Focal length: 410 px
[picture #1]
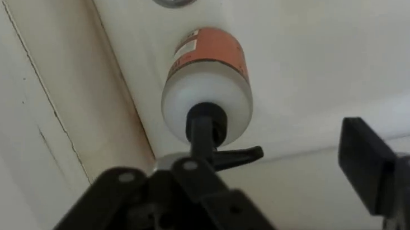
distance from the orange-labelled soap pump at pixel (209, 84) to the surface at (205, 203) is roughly 17.9 centimetres
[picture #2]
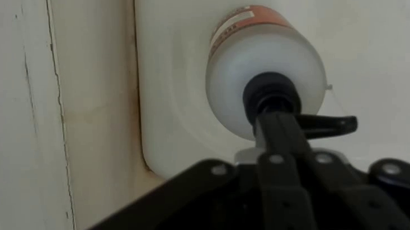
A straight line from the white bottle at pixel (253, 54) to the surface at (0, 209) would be 14.6 centimetres long.
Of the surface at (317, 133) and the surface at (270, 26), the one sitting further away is the surface at (270, 26).
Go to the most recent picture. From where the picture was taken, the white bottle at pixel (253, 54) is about 20.4 centimetres away.
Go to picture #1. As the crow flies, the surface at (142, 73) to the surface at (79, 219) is 31.1 centimetres.
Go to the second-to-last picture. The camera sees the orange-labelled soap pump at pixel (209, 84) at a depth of 27.3 centimetres.
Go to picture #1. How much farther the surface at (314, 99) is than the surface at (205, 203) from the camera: 30.9 centimetres.
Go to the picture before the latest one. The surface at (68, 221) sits 9.8 centimetres from the camera.
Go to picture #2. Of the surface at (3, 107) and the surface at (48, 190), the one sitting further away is the surface at (48, 190).
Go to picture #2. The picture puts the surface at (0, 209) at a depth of 20.3 centimetres.
